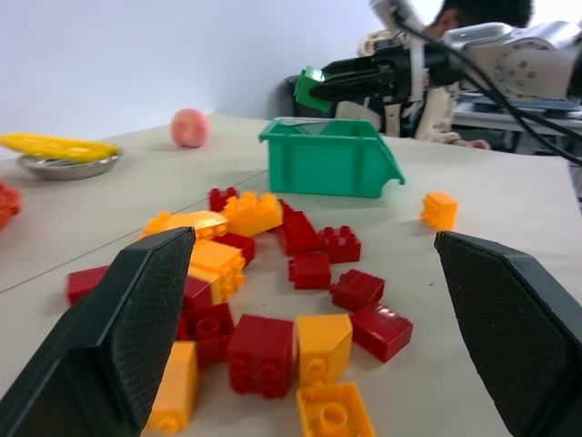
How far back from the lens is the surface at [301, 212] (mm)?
It's 361 mm away.
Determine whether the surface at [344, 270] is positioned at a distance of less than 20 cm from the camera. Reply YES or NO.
NO.
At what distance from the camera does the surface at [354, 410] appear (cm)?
The surface at [354, 410] sits about 17.5 cm away.
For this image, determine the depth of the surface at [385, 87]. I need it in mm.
The surface at [385, 87] sits about 345 mm away.
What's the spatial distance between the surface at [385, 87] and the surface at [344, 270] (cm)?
Straight line: 18.0 cm.
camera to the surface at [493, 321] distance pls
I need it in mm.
It's 74 mm away.
